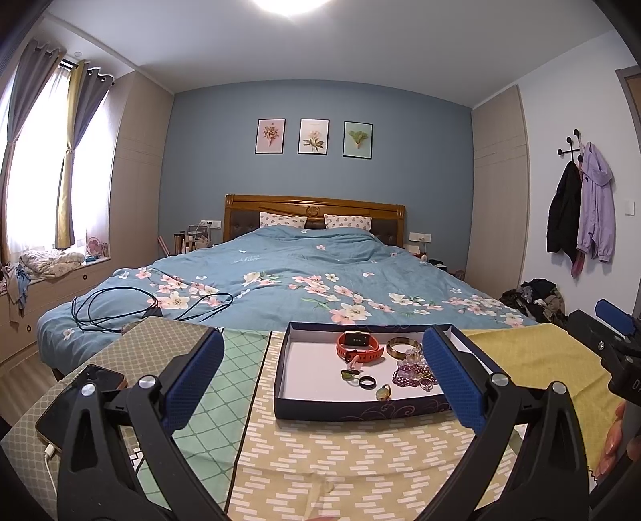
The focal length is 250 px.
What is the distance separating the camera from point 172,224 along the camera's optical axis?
245.4cm

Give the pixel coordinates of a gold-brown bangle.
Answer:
(402, 347)

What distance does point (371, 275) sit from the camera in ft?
4.091

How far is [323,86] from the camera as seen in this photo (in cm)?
220.7

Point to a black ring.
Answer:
(367, 382)

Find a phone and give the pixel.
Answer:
[63, 410]

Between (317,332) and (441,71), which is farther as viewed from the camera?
(441,71)

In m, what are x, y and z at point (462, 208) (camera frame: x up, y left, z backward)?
(0.568, -1.573, -2.413)

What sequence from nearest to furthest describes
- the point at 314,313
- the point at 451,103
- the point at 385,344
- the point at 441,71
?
the point at 385,344
the point at 314,313
the point at 441,71
the point at 451,103

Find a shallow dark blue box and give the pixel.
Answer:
(283,361)

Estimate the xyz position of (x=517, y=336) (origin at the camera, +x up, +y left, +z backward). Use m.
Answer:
(-0.168, -0.420, -0.388)

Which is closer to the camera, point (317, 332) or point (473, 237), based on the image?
point (317, 332)

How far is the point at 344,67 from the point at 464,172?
5.656 ft

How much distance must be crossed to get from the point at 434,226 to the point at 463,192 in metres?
0.551

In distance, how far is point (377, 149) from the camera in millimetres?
2323

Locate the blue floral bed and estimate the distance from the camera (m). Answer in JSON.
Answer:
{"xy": [320, 272], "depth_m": 1.048}

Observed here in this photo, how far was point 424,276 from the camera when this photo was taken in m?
1.265

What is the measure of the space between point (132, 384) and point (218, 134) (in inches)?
107.75

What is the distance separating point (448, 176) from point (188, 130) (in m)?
2.998

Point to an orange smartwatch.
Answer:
[358,345]

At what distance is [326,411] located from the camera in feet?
0.704

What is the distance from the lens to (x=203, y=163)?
2.341 meters

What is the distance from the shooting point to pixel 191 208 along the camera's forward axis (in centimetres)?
242.2
